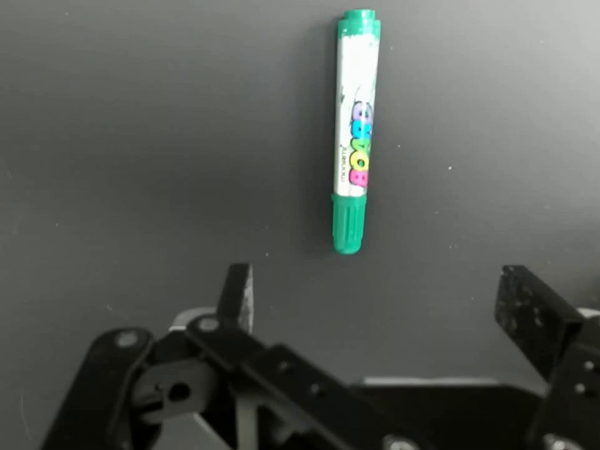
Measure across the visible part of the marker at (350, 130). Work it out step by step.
Actual span: about 1.8 cm
Edges: (335, 130), (371, 132)
Span in pixels = sqrt((371 - 335)^2 + (132 - 130)^2) = 36 px
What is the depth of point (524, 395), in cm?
9.4
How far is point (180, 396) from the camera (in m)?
0.12
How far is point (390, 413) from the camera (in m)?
0.08
